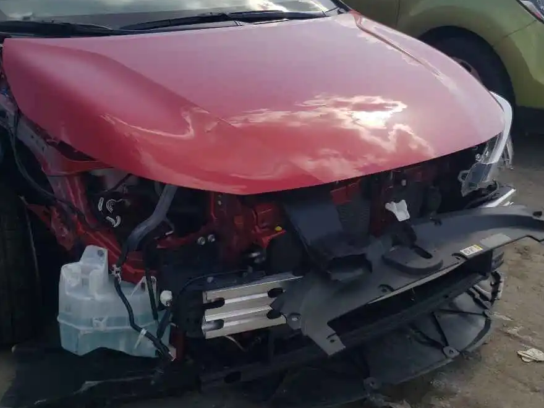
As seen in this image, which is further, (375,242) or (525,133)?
(525,133)

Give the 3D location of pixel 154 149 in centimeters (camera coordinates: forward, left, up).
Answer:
(227, 34, 16)

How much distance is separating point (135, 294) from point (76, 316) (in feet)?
0.61

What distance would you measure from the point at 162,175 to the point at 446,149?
958 mm

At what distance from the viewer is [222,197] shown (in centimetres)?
242

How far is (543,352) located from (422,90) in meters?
1.17

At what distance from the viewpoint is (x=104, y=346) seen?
8.00 feet

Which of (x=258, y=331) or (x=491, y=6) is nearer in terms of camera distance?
(x=258, y=331)

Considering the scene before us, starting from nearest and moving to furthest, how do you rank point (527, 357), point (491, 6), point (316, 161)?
point (316, 161) → point (527, 357) → point (491, 6)

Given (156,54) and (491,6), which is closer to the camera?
(156,54)

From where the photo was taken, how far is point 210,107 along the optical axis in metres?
2.45

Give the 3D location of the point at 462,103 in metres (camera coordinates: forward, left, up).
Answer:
(2.90, -0.69, 0.37)

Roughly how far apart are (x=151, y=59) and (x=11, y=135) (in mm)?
540

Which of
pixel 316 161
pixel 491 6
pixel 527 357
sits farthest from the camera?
pixel 491 6

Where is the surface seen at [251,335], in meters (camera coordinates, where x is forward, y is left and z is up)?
(2.50, 0.06, -0.41)

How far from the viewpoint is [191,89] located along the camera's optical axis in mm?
2528

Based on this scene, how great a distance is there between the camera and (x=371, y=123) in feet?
8.37

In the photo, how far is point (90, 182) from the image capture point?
2515 mm

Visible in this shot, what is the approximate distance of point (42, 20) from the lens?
2869 millimetres

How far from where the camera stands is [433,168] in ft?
9.40

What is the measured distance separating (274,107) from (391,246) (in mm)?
575

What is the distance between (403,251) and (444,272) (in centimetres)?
14

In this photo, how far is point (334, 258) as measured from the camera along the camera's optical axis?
2.34 metres
